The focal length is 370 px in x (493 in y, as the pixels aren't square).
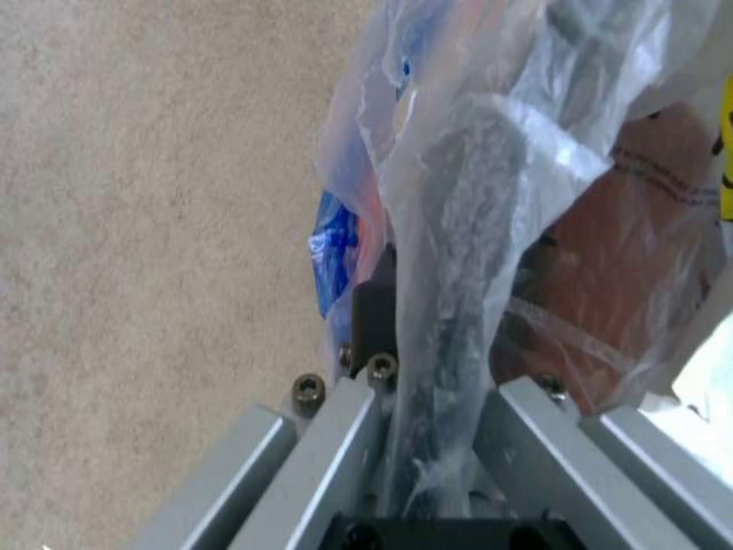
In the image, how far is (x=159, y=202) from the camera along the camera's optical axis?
1.364 ft

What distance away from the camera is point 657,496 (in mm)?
69

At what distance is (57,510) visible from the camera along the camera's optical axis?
0.41m

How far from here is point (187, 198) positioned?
1.380 ft

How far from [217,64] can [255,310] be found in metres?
0.22

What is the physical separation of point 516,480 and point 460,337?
0.088 ft

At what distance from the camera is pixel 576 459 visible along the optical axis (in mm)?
70

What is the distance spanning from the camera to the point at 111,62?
1.337 ft

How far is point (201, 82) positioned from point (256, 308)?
20.3 cm

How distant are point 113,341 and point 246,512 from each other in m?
0.42

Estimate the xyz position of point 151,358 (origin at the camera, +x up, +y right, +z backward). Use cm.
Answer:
(-7.0, -23.8, -41.5)

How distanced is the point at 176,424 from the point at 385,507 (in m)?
0.41

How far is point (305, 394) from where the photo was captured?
9.8cm

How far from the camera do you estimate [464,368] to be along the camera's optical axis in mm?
85

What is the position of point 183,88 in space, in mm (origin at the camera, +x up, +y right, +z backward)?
(157, -204, -419)

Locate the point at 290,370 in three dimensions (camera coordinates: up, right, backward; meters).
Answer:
(-0.084, -0.088, -0.443)

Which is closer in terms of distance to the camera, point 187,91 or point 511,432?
point 511,432

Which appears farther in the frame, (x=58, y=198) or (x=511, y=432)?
(x=58, y=198)

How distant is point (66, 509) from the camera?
40.6 cm

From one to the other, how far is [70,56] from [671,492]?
542 millimetres
